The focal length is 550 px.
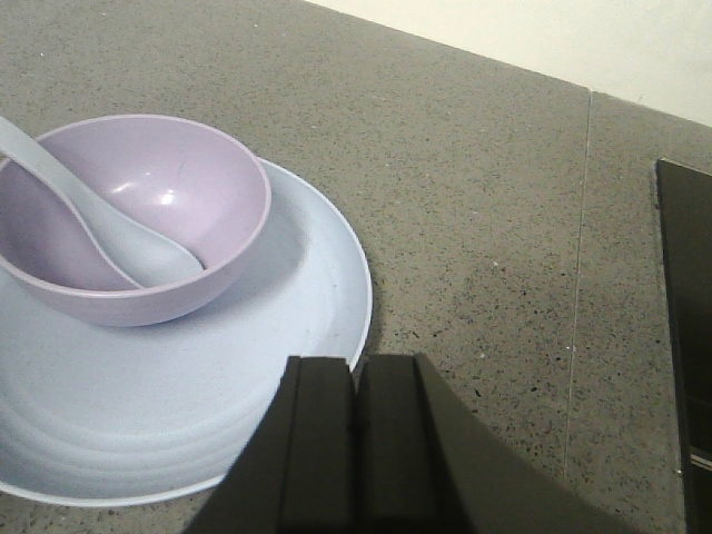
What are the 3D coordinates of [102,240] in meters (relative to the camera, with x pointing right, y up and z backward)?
(-0.135, 0.004, -0.298)

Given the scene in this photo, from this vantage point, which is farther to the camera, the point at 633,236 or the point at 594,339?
the point at 633,236

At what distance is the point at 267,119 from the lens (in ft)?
1.454

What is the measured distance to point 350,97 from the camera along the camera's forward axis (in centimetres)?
48.7

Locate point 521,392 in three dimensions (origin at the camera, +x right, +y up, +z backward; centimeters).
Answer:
(9.2, -7.9, -30.5)

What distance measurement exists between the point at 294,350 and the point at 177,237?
0.101 meters

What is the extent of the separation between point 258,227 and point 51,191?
4.56 inches

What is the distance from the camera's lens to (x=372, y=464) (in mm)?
79

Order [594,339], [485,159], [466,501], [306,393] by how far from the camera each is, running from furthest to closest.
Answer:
1. [485,159]
2. [594,339]
3. [306,393]
4. [466,501]

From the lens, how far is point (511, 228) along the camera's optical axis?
39.8cm

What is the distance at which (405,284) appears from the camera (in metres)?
0.344

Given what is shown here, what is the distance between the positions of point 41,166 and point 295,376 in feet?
0.799

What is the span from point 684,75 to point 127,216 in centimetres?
52.2

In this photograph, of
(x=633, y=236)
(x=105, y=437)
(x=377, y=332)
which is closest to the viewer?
(x=105, y=437)

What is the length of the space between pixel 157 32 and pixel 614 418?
19.05 inches

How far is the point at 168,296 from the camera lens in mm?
238

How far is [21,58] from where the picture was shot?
0.448 m

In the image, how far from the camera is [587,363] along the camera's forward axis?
0.326 meters

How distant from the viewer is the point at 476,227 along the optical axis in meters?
0.393

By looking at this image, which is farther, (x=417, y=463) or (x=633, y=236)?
(x=633, y=236)

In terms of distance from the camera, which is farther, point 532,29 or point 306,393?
point 532,29

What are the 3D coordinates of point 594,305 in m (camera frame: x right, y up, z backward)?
(0.156, -0.037, -0.359)

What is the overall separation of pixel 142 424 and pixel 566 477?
20.6 centimetres
